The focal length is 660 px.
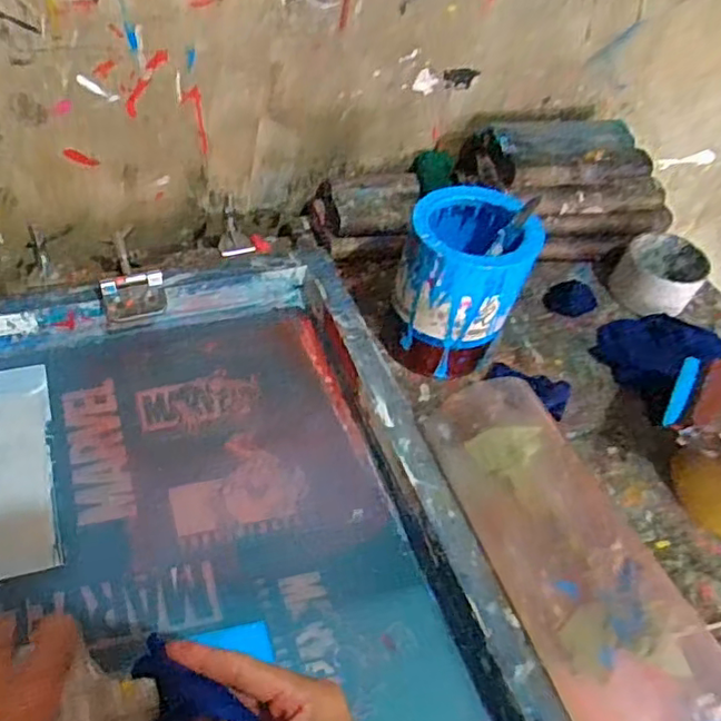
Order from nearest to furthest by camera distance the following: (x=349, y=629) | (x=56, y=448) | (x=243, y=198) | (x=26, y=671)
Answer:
(x=26, y=671) < (x=349, y=629) < (x=56, y=448) < (x=243, y=198)

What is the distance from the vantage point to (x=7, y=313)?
0.603m

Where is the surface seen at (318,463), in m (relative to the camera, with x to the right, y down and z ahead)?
(-0.040, 0.095, 0.587)

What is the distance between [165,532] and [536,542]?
308 mm

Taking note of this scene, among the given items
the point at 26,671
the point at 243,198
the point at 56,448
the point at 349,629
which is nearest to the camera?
the point at 26,671

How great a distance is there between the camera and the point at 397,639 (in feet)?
1.591

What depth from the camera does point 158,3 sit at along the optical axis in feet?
2.050

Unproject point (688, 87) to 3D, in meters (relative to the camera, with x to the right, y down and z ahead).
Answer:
(0.360, -0.299, 0.914)

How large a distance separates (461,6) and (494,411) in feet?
1.312

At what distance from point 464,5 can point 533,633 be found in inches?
23.50

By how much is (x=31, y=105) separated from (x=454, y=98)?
0.450 m

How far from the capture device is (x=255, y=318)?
72.1 cm

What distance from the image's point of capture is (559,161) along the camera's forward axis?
2.573ft

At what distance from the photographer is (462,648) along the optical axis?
48.3 centimetres

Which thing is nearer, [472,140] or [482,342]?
[482,342]

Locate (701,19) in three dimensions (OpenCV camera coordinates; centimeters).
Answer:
(34.3, -34.5, 85.2)

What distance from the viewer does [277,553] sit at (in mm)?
520

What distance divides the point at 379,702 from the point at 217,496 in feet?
0.683

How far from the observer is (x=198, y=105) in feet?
2.298

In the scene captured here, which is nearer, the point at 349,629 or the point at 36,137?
the point at 349,629

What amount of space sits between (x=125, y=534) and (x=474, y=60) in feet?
2.018

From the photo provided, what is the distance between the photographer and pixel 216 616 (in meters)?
0.470

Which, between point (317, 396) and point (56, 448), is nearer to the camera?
point (56, 448)
